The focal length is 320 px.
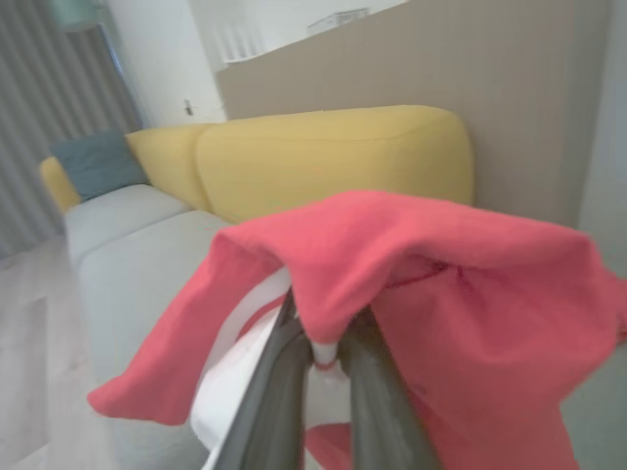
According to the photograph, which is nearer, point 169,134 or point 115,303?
point 115,303

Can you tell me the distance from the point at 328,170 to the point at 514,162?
0.425 m

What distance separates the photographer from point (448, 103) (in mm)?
778

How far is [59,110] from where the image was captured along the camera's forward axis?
2833mm

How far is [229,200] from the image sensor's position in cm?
130.1

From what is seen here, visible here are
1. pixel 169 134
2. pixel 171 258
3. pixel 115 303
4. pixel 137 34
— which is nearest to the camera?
pixel 115 303

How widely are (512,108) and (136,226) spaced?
1.438 metres

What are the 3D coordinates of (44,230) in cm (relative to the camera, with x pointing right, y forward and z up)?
(-245.6, 290.8, 4.5)

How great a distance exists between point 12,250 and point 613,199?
3.986 m

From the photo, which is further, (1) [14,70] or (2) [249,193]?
(1) [14,70]

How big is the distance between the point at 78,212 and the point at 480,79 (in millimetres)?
2225

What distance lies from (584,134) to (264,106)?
1.152 m

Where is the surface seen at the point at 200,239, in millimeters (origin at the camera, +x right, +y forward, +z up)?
(-390, 1116, -16)

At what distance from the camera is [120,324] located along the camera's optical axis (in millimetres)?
767

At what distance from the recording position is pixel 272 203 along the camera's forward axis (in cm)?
102.1

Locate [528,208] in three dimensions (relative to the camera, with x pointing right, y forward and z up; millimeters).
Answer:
(504, 729, 63)

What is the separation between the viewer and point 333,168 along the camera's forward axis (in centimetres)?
72.2

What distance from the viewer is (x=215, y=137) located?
4.164ft

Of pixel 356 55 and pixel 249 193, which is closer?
pixel 356 55

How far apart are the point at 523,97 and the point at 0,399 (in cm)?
192.0

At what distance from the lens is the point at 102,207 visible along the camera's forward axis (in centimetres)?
189.6

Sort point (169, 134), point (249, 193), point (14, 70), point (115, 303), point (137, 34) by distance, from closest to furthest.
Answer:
point (115, 303) → point (249, 193) → point (169, 134) → point (137, 34) → point (14, 70)

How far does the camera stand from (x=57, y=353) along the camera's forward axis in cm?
132.7
